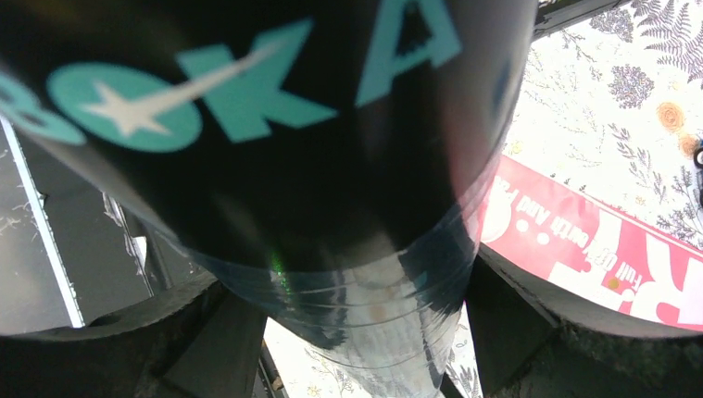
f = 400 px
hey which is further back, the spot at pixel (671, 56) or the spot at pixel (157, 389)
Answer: The spot at pixel (671, 56).
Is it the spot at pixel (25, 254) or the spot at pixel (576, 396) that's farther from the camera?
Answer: The spot at pixel (25, 254).
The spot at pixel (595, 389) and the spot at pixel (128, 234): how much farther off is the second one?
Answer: Approximately 12.4 inches.
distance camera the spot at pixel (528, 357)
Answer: Approximately 3.3 inches.
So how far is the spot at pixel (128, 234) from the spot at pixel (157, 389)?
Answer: Approximately 13.8 inches.
